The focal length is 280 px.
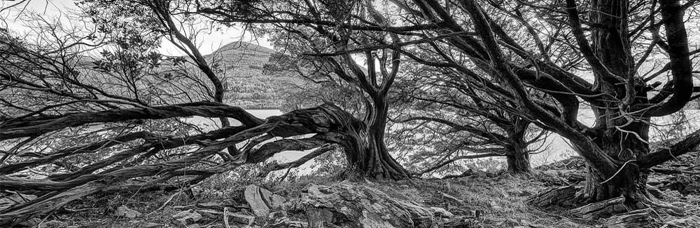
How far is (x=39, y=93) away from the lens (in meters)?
3.04

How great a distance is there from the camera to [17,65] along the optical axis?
2619 mm

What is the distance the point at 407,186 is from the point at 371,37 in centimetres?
223

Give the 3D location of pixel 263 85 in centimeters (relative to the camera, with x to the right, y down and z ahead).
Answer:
(-221, -73, 710)

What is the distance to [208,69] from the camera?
3.62 meters

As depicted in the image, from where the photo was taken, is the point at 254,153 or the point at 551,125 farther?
the point at 254,153

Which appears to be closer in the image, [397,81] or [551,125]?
[551,125]

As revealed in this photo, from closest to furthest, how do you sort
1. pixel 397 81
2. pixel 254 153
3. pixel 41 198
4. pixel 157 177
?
1. pixel 41 198
2. pixel 157 177
3. pixel 254 153
4. pixel 397 81

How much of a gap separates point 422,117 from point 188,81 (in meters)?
4.38

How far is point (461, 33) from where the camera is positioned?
202 cm

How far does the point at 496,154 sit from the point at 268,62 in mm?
5347

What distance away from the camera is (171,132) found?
356 cm

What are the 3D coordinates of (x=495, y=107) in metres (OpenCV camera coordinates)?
(3.03, -0.13, 5.79)

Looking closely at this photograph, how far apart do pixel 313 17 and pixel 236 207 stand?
2.16m

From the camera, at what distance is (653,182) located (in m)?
3.87

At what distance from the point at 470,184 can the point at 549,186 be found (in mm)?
1180

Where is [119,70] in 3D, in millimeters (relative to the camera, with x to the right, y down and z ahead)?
(-2411, -454, 2900)

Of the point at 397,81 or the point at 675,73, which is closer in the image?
the point at 675,73

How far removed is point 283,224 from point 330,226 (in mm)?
363

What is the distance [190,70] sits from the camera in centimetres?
409

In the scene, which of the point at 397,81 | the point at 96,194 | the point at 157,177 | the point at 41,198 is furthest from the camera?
the point at 397,81

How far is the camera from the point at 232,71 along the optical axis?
6777 millimetres

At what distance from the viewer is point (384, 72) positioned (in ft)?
16.1
